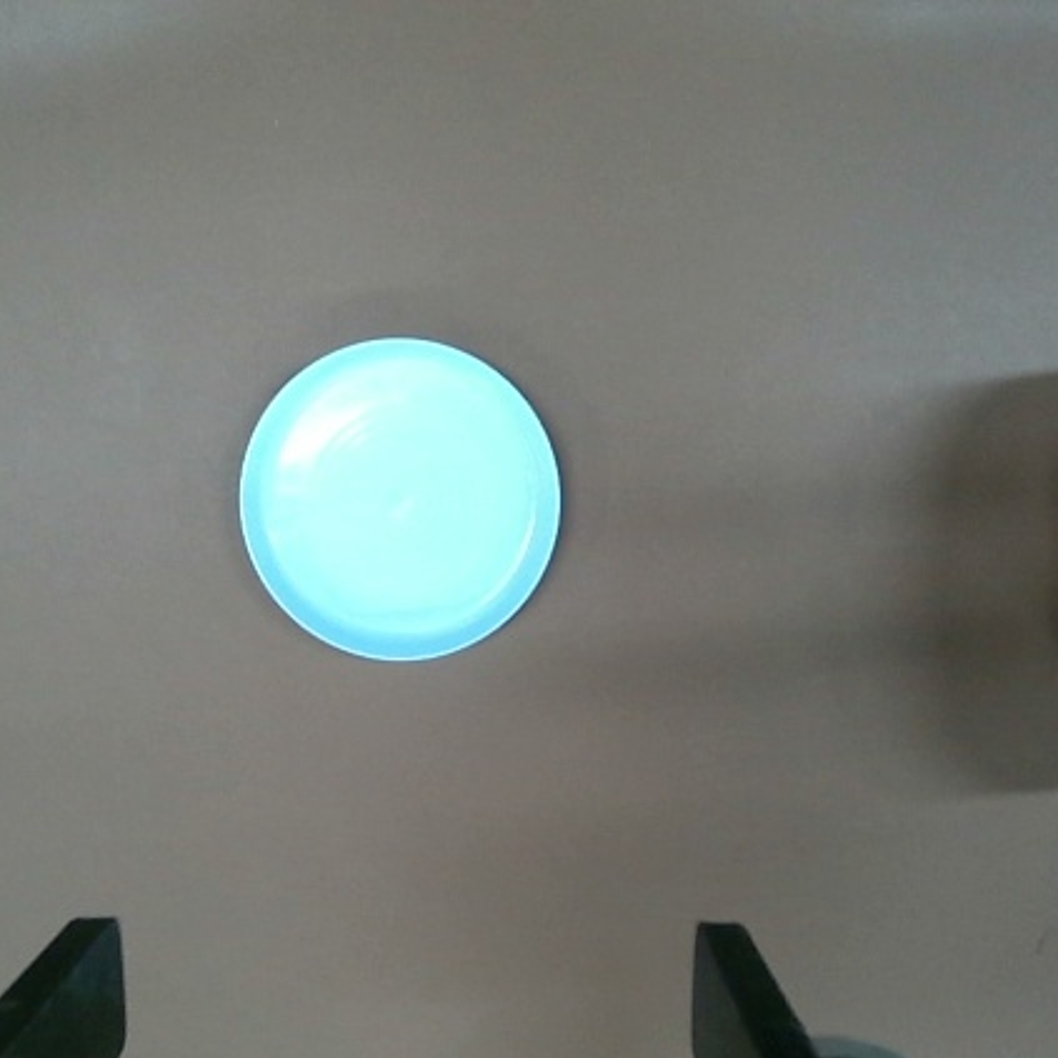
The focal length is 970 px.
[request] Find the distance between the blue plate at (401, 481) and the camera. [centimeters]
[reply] 57.3 centimeters
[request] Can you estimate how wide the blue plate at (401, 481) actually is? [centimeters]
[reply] 18.7 centimeters
